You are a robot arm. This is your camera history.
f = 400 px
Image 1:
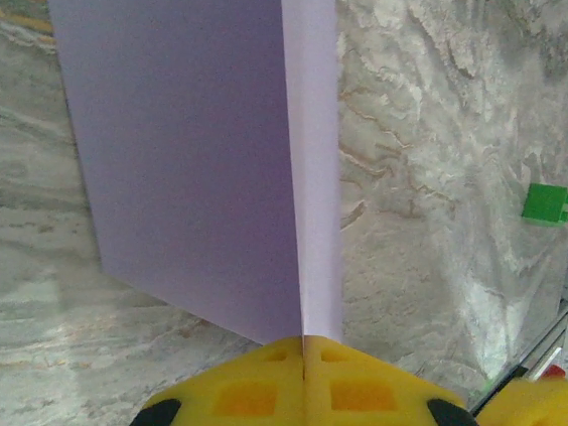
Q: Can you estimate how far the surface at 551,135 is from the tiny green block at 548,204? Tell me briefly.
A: Around 7.6 cm.
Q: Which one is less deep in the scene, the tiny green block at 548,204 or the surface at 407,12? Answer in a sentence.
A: It looks like the surface at 407,12 is nearer.
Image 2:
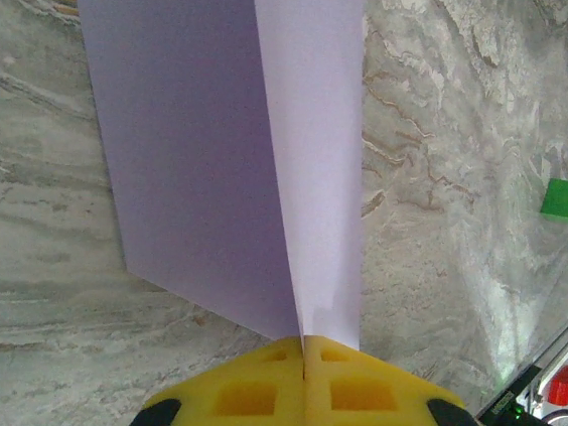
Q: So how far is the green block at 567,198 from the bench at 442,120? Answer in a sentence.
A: It comes to 20.2 cm.
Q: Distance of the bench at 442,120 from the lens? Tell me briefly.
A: 19.7 cm from the camera.
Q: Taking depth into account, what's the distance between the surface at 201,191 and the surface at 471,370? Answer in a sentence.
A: It comes to 30.0 cm.
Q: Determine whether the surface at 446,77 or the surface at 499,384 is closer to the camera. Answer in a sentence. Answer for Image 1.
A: I'd say the surface at 446,77.
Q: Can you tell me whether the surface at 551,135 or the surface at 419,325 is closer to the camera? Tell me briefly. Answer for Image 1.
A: The surface at 419,325, I think.
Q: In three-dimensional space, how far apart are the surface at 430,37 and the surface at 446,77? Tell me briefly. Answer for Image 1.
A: approx 2.7 cm
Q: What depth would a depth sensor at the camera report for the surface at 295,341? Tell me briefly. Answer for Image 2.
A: Roughly 8.6 cm from the viewpoint.
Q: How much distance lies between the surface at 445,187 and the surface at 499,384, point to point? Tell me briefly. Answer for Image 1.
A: ~27.4 cm
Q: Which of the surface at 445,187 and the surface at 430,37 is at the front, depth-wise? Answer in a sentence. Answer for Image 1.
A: I'd say the surface at 430,37.
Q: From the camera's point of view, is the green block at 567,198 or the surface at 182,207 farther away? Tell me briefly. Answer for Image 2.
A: the green block at 567,198
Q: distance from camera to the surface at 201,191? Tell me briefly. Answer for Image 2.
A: About 8.0 cm.
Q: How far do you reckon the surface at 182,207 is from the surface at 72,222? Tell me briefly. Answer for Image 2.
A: Just about 3.2 cm.
